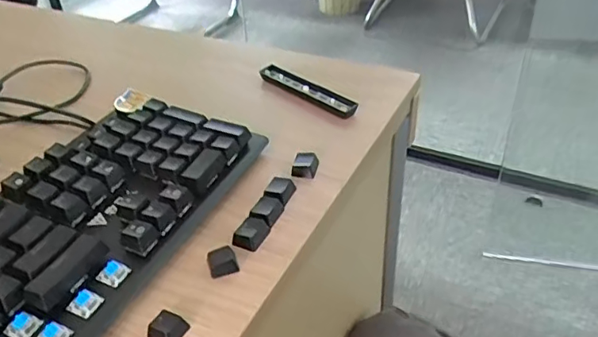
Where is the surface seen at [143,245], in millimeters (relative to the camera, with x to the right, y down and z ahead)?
(-95, 47, 328)

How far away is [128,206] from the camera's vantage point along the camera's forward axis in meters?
0.345

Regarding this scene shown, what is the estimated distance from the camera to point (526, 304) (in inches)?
49.16

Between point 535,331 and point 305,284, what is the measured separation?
0.795m

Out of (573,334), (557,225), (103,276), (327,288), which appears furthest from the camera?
(557,225)

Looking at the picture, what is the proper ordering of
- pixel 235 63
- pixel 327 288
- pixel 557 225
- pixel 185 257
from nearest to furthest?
1. pixel 185 257
2. pixel 235 63
3. pixel 327 288
4. pixel 557 225

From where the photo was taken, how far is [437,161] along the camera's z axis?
63.98 inches

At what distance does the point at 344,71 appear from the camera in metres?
0.540

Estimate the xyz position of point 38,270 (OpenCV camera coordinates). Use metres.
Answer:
(-0.148, 0.058, 0.305)

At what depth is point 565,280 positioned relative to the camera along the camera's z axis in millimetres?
1281

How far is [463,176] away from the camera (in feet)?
5.325

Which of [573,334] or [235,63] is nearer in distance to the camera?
[235,63]

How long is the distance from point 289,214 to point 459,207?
1259 millimetres

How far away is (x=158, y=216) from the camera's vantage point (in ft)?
1.106

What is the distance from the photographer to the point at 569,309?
4.001 ft

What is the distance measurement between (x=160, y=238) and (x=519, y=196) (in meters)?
1.375

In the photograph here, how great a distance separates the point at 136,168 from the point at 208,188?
55mm

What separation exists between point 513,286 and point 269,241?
1.094 meters

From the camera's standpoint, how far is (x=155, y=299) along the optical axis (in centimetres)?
32.0

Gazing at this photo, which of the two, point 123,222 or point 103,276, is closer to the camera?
point 103,276

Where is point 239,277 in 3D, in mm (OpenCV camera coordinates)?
(-37, 67, 332)

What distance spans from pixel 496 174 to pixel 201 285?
1.397m

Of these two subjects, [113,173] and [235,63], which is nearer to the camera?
[113,173]
